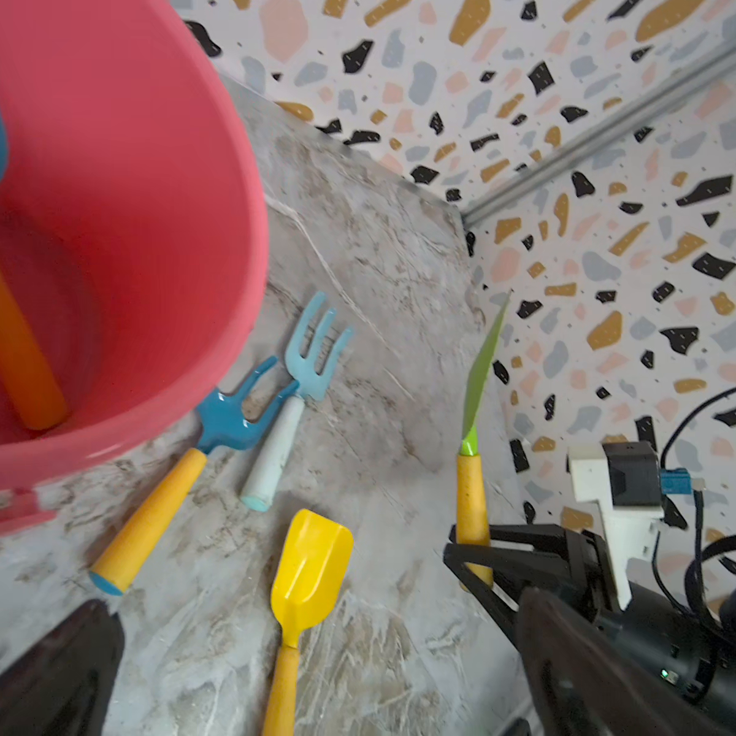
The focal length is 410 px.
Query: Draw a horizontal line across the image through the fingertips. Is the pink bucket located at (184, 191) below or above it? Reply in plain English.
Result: In the image, the pink bucket located at (184, 191) is above the fingertips.
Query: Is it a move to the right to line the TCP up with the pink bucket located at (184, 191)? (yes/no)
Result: no
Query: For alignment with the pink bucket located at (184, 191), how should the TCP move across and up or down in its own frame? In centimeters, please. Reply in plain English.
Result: The gripper should go 7.0 centimeters to the left and 7.5 centimeters up.
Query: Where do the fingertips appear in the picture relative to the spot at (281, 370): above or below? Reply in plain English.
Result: In the picture, the fingertips are below the spot at (281, 370).
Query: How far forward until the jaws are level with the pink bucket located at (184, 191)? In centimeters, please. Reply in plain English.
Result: It's 16.8 centimeters.
